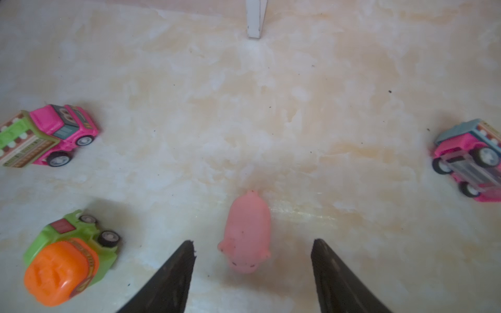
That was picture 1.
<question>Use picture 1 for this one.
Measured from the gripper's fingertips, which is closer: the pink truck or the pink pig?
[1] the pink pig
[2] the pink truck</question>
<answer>1</answer>
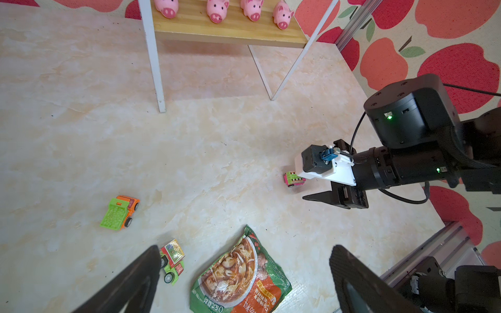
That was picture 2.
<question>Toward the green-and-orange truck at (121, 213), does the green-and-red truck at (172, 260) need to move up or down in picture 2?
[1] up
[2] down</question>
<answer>1</answer>
